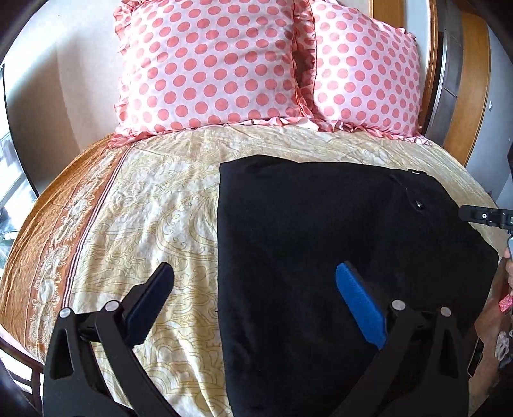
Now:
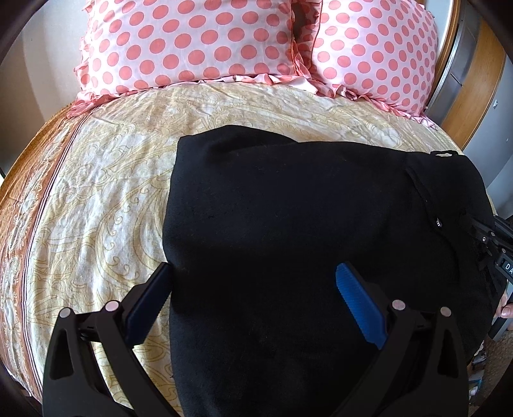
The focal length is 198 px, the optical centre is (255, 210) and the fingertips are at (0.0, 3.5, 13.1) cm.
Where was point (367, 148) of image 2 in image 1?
[358, 166]
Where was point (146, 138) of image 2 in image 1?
[190, 165]
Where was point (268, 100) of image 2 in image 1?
[280, 138]
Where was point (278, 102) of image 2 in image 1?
[288, 139]
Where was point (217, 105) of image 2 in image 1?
[242, 143]
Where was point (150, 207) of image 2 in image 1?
[201, 208]
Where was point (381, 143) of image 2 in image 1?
[371, 163]
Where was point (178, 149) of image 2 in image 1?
[220, 170]
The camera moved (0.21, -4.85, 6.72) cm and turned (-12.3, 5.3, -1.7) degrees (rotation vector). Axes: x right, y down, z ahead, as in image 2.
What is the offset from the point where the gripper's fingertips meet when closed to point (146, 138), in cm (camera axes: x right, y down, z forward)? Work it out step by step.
Same point in image 1: (190, 165)
Lens distortion: too large to triangulate
Depth by eye ≈ 18.8 cm
Right of the camera ≈ -12.4 cm
Down from the camera ≈ -8.1 cm
Offset = (right, down, depth) − fingertips = (-12.4, -8.1, 18.8) − (0.0, 3.5, 13.1) = (-12.4, -11.6, 5.7) cm
Between the fingers? no
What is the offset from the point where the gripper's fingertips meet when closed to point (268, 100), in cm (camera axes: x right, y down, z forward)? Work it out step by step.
Same point in image 1: (280, 138)
Lens distortion: too large to triangulate
Depth by eye ≈ 26.0 cm
Right of the camera ≈ 1.9 cm
Down from the camera ≈ -16.1 cm
Offset = (right, down, depth) − fingertips = (1.9, -16.1, 26.0) − (0.0, 3.5, 13.1) = (1.9, -19.6, 12.9) cm
Between the fingers? no
